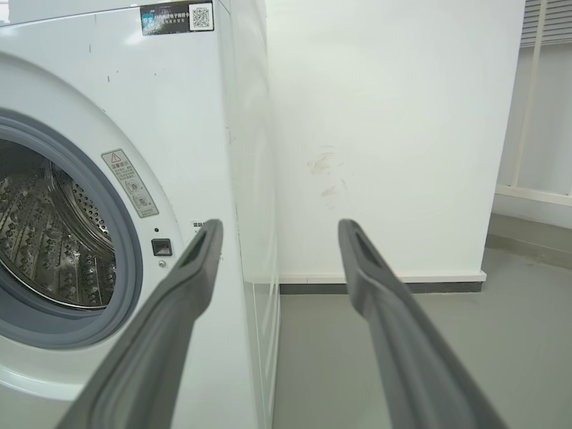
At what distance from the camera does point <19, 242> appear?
24.2 in
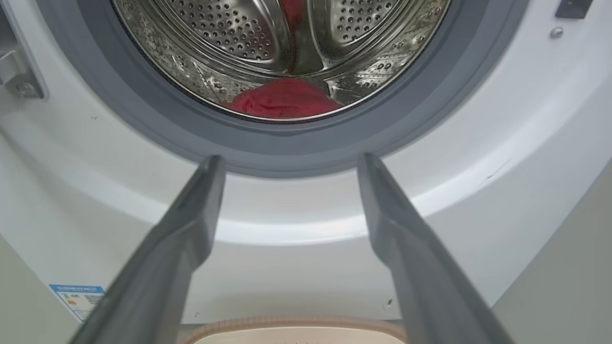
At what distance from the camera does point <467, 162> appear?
12.8 in
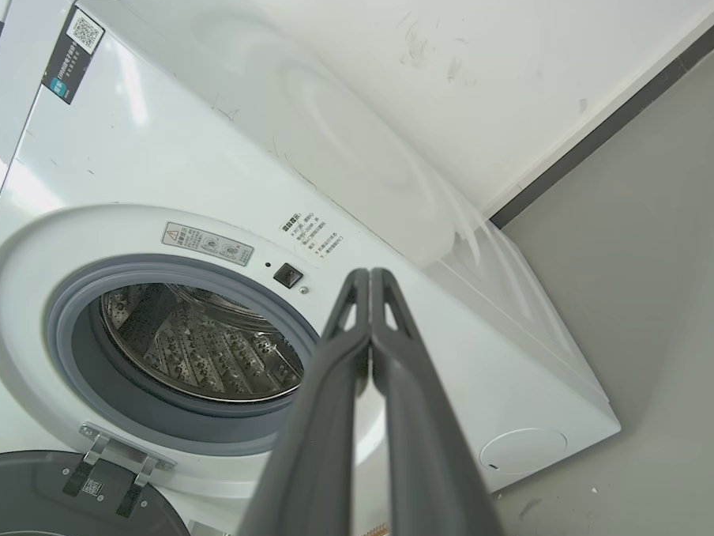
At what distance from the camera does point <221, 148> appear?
11.9 in
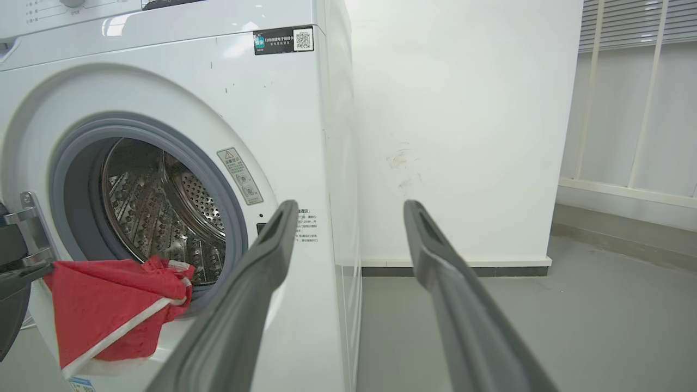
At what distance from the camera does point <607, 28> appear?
43.0 in
